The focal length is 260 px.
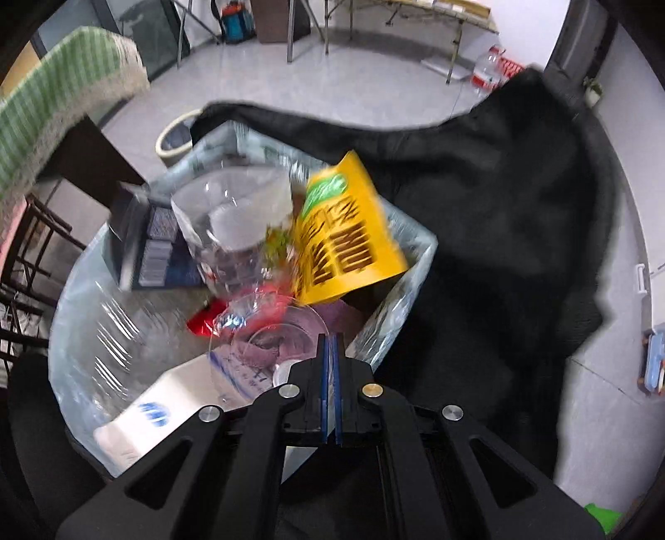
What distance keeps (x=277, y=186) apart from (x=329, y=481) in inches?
7.68

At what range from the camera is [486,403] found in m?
0.135

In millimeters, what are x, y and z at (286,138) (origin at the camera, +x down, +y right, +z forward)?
(-173, -56, 286)

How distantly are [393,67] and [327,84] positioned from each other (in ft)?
1.522

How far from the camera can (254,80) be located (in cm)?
116.5

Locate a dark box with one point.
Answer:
(162,245)

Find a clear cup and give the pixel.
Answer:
(233, 216)

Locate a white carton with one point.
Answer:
(166, 399)

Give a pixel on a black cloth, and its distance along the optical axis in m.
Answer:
(520, 216), 0.144 m

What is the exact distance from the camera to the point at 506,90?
0.124 meters

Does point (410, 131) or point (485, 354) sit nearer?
point (485, 354)

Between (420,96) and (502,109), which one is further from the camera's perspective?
(420,96)

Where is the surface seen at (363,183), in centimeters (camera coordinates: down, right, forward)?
(-4.1, 1.4, 10.9)

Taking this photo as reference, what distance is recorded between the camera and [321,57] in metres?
1.221

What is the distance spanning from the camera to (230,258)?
0.409ft

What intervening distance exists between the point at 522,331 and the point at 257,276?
16.8 centimetres

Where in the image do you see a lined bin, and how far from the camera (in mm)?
[399, 316], 123 mm

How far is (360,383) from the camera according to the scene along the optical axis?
0.084m

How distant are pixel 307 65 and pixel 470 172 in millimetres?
1588

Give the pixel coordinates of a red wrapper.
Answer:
(208, 320)

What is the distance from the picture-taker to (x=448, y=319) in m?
0.178

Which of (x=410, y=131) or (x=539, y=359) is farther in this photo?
(x=410, y=131)

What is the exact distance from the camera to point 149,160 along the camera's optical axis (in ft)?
3.252
